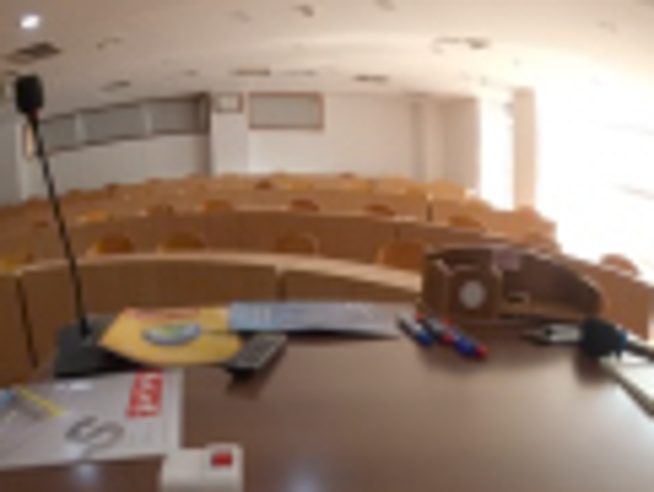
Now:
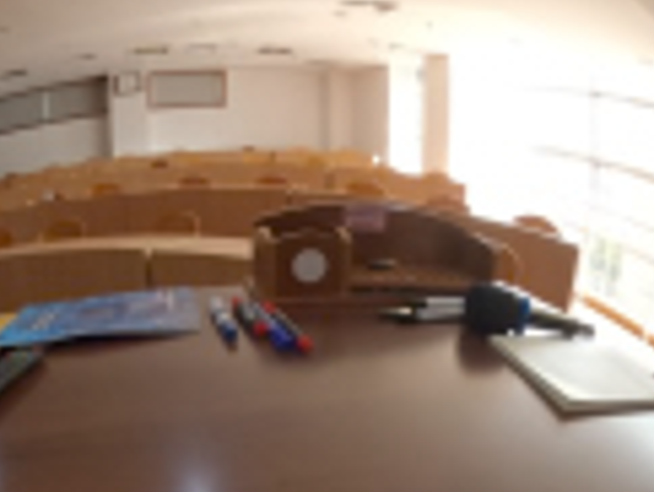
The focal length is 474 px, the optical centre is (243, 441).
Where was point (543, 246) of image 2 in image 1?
[624, 284]
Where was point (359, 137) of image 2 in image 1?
[451, 169]
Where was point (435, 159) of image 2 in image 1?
[524, 194]
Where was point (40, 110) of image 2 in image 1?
[142, 123]
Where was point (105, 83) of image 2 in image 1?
[205, 101]
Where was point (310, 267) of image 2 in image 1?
[472, 296]
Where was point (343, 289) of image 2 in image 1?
[493, 315]
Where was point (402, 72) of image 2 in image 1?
[491, 106]
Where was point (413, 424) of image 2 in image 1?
[564, 408]
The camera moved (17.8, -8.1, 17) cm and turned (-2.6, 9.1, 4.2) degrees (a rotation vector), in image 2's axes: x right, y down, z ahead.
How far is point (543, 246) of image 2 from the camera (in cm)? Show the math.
In image 1: (624, 284)
Lens distortion: too large to triangulate
Depth by eye: about 197.6 cm
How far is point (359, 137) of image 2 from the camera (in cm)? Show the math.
In image 1: (451, 169)
Lens distortion: too large to triangulate
Depth by eye: about 583.1 cm
